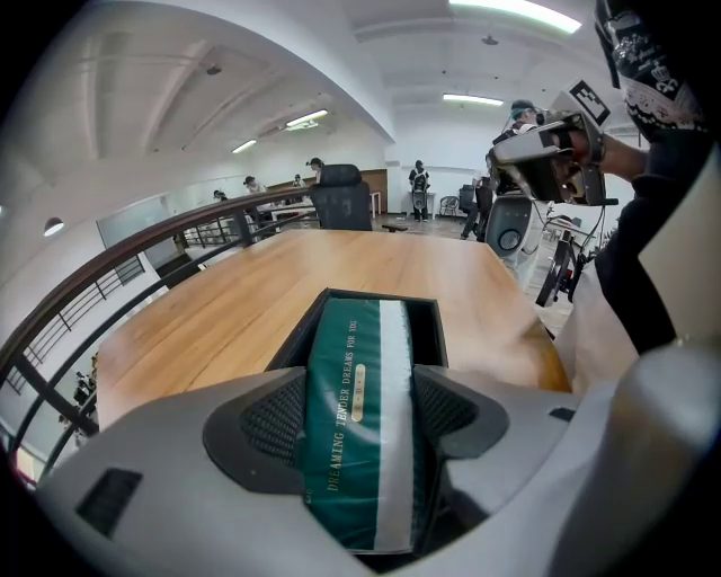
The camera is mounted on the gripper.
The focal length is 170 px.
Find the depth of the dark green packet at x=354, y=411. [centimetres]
About 7.4 centimeters from the camera.

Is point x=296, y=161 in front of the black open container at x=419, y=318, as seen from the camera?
no

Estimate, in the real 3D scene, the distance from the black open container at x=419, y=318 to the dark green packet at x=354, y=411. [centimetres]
About 12.2 centimeters, straight-line.

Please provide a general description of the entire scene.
The photo shows a gripper with grey jaws at a wooden table, with a green and white packet between the jaws and a black open container. Beyond the table is a large white room with a dark railing, an office chair and several people in the background. On the right, a person's arm is raised near another handheld device bearing a black and white square marker.

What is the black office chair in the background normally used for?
Sitting at a desk

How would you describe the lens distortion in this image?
The image shows strong wide-angle distortion, with visibly curved lines and darkened corners.

